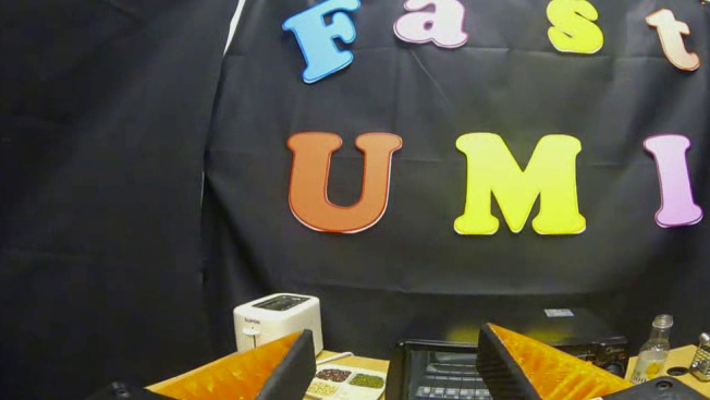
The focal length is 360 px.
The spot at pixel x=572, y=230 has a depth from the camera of 27.1in.
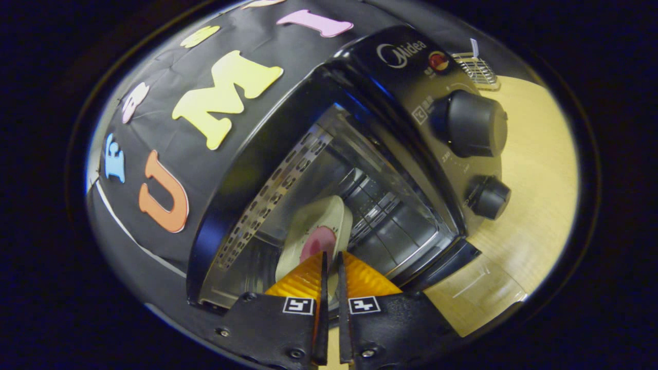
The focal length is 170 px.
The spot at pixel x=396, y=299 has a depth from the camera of 2.4in.
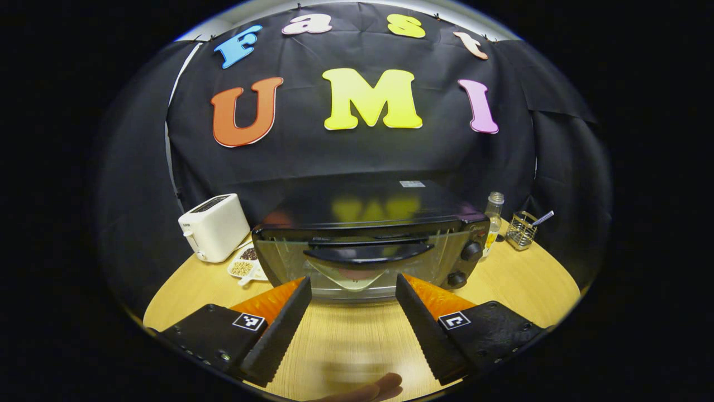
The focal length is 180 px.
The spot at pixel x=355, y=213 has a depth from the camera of 8.8in.
